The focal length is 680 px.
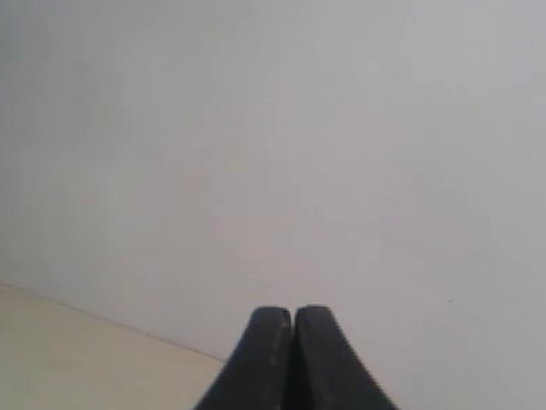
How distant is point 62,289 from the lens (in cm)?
108.1

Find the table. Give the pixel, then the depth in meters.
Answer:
(14, 402), 0.790 meters

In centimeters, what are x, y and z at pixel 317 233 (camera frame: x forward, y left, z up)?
(83.0, -5.5, -3.5)

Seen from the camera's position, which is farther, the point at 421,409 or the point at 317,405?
the point at 421,409

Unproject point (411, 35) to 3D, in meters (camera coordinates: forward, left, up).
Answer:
(0.716, -0.148, 0.181)

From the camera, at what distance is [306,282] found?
2.804ft

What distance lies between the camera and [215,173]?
88.2cm

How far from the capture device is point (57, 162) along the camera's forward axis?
1027mm

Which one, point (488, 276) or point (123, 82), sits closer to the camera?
point (488, 276)

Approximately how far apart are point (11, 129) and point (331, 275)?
1.866 ft

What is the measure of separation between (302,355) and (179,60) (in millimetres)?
806

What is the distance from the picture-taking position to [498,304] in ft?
2.419

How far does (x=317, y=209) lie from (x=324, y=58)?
0.180m

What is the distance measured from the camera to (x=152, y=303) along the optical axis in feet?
3.238

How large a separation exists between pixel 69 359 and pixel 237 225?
0.901ft

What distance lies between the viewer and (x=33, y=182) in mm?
1068

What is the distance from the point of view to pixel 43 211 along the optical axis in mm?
1070

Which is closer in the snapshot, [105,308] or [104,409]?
[104,409]
